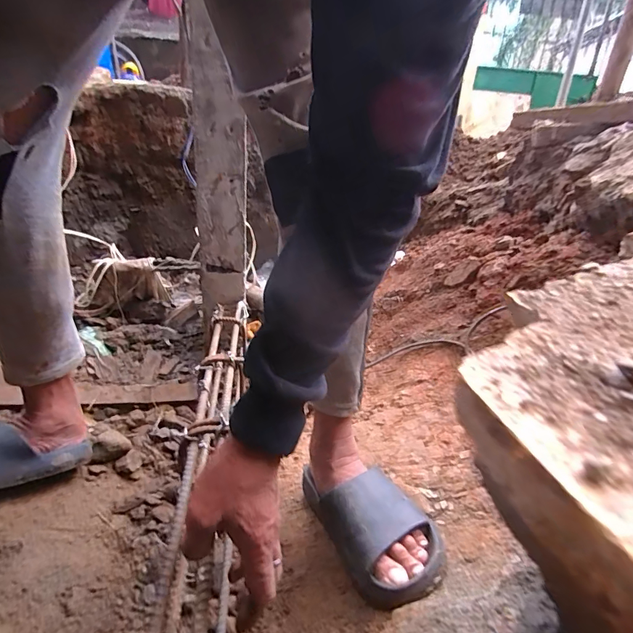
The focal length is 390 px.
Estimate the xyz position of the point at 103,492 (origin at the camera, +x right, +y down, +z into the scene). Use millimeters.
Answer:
(-353, 292, 614)

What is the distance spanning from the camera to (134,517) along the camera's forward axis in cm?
58.5

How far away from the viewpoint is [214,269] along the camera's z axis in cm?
89.9

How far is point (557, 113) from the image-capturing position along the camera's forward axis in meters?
1.073

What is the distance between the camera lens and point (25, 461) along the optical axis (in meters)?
0.536

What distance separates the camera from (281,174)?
383 mm

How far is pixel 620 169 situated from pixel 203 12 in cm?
84.1

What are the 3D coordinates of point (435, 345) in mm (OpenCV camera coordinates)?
(254, 65, 857)

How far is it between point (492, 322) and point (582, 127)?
2.059 ft

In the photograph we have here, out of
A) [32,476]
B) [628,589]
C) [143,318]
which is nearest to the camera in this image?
[628,589]

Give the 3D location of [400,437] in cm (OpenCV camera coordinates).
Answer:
(14.4, 21.2, 67.8)

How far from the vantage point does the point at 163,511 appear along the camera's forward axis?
588mm

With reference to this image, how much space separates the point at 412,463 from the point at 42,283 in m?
0.585

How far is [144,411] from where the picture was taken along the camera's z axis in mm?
793

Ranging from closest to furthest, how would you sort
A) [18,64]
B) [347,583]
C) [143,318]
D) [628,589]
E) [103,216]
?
1. [628,589]
2. [18,64]
3. [347,583]
4. [143,318]
5. [103,216]

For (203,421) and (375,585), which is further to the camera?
(203,421)

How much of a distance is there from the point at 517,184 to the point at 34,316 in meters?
1.202

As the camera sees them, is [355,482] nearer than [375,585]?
No

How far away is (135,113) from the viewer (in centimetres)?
130.3

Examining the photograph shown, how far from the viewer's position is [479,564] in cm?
42.2

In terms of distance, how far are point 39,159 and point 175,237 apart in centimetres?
108.1

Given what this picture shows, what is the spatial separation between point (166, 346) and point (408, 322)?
63.2 cm

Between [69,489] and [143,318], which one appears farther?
[143,318]
